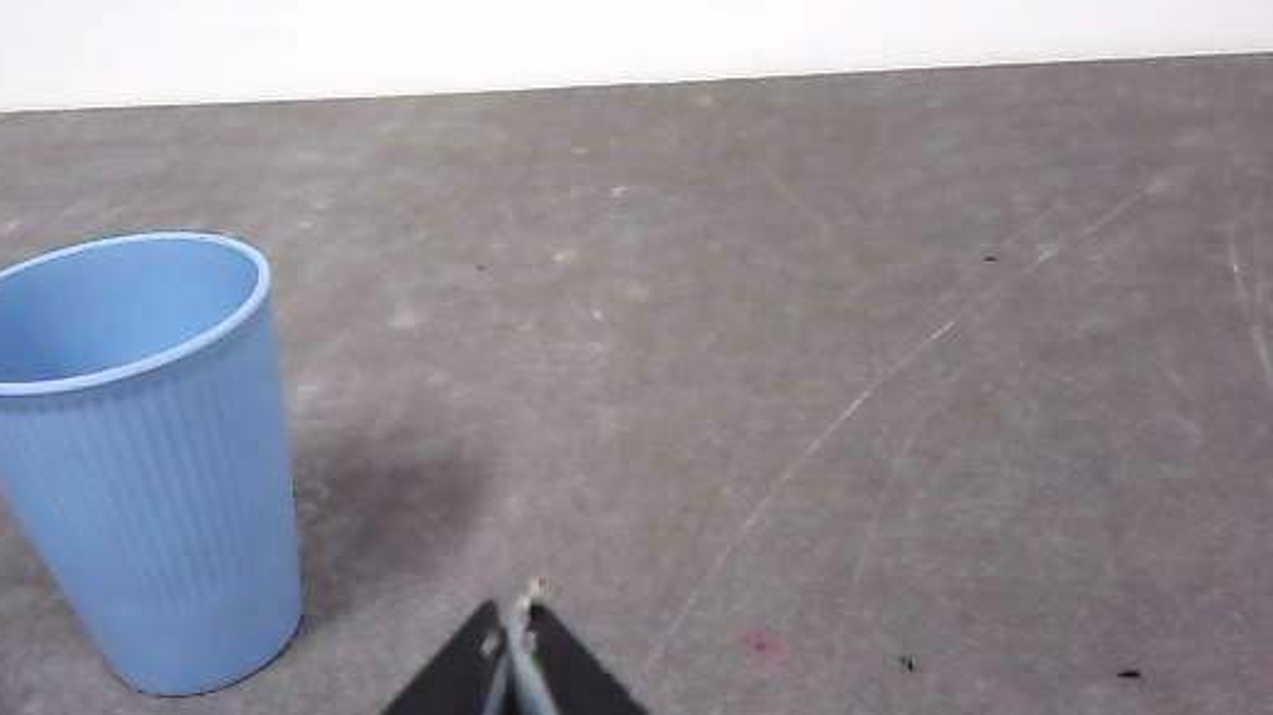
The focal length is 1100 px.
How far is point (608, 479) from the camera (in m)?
0.363
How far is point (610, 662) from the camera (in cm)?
29.4
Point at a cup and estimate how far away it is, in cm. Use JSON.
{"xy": [191, 511], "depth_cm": 26.5}
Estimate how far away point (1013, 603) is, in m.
0.296
